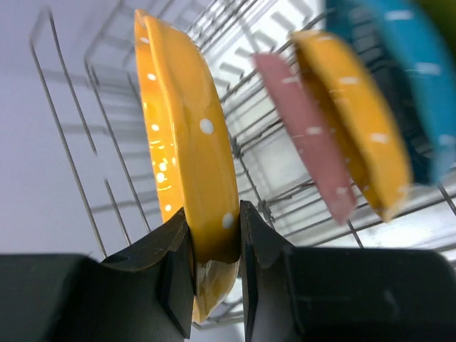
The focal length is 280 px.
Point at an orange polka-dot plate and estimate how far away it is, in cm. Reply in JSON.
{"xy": [187, 142], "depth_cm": 10.3}
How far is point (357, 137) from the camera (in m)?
0.177
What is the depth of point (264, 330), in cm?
6.3
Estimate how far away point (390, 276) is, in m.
0.032
